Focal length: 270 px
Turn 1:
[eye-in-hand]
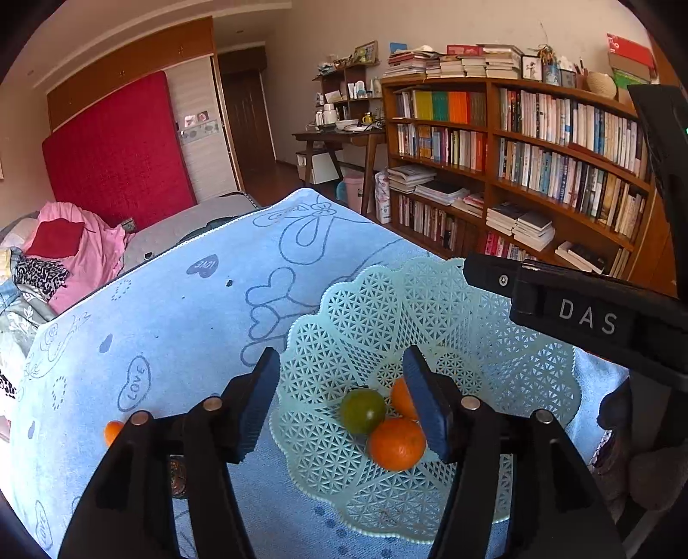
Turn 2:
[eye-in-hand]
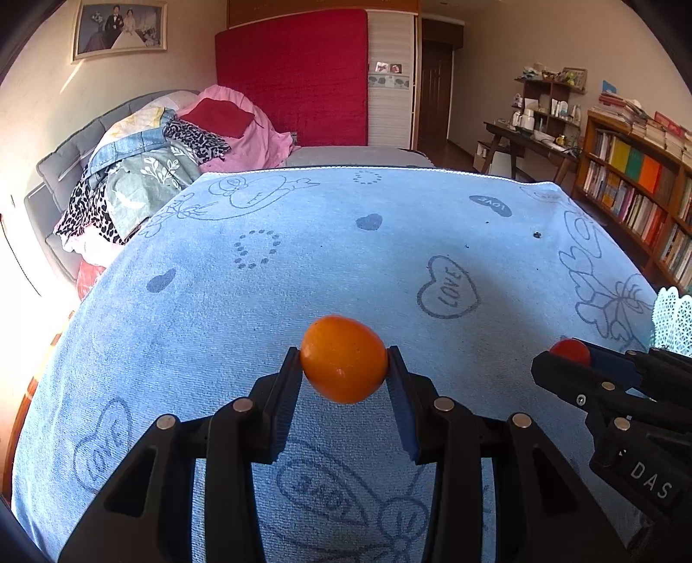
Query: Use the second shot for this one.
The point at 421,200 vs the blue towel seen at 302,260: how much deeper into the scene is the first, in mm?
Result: About 106 mm further away.
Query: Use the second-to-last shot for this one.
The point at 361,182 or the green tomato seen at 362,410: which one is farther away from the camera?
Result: The point at 361,182, by depth.
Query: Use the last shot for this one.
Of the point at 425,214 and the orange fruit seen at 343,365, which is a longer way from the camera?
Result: My answer is the point at 425,214.
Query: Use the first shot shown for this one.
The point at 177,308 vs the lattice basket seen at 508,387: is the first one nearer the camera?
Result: No
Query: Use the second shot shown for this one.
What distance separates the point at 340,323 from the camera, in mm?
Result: Depth: 115 mm.
